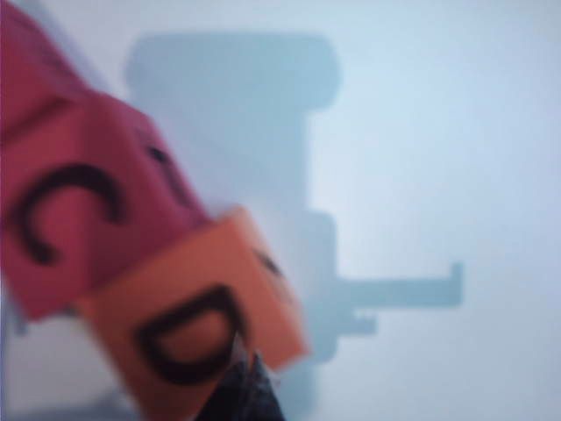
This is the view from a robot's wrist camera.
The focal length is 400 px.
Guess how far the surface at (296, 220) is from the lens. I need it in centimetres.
The camera is 16.9 centimetres from the surface at (296, 220).

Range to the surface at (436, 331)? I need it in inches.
About 6.9 inches.

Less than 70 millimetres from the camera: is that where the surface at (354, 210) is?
no

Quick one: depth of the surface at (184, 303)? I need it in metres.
It's 0.115 metres away.

